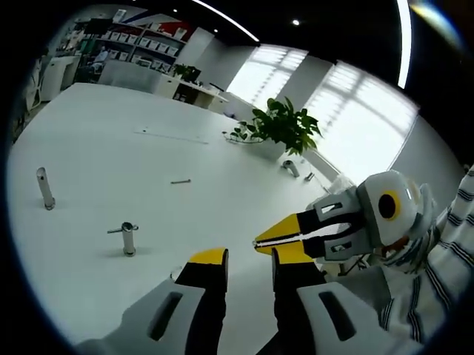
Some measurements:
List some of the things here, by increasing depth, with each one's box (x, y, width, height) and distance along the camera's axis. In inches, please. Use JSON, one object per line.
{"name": "silver metal cylinder", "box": [121, 222, 15, 35], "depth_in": 5.6}
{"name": "green potted plant", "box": [223, 97, 98, 63], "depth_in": 30.8}
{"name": "white cabinet", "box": [153, 75, 26, 24], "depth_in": 82.4}
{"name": "white storage box", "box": [150, 60, 12, 10], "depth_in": 118.7}

